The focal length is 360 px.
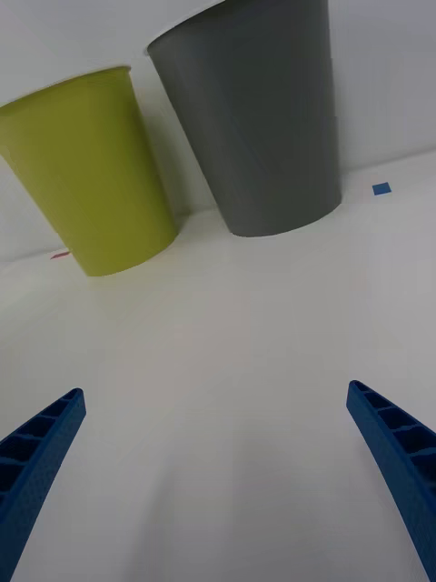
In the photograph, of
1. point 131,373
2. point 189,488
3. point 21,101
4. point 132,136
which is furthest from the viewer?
point 132,136

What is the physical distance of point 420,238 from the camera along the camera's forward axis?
0.31 m

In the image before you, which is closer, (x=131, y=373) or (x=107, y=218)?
(x=131, y=373)

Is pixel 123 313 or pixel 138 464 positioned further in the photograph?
pixel 123 313

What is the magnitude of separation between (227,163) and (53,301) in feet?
0.96

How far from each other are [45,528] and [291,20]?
420mm

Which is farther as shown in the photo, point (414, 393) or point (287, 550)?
point (414, 393)

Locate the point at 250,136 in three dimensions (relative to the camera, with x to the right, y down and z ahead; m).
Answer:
(0.034, -0.159, 0.364)

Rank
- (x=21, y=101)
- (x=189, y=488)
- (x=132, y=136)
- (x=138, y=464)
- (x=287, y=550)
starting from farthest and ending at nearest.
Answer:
(x=132, y=136) > (x=21, y=101) > (x=138, y=464) > (x=189, y=488) > (x=287, y=550)

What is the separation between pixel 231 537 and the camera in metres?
0.16

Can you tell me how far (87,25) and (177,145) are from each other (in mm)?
197

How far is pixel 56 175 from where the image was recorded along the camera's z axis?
16.57 inches

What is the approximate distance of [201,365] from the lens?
0.27 meters

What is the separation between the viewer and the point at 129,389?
26.8 centimetres

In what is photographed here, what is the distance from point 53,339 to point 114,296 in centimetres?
8.4

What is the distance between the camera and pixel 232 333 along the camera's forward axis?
0.934 feet

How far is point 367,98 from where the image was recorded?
1.560 feet

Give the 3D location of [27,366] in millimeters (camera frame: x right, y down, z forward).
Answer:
(-188, 74, 351)

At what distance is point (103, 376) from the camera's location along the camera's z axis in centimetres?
29.4

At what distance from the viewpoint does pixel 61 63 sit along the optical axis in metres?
0.53

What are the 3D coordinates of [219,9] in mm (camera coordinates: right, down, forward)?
(2, -241, 301)

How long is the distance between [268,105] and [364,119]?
219 mm

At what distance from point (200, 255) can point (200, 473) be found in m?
0.29
